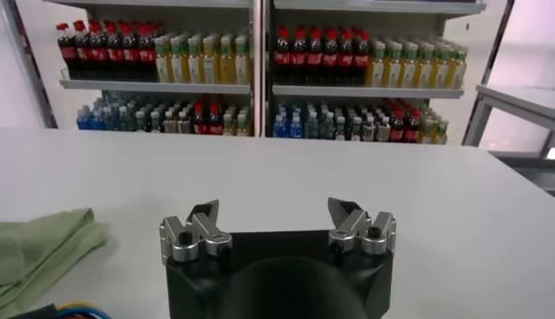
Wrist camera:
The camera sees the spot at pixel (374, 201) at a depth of 385 millimeters.
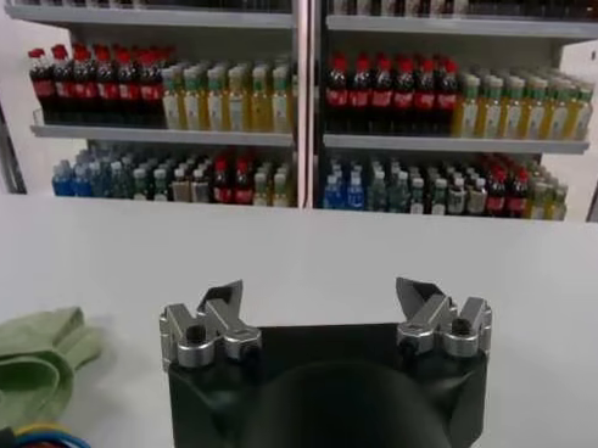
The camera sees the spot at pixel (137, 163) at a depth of 1576 millimeters.
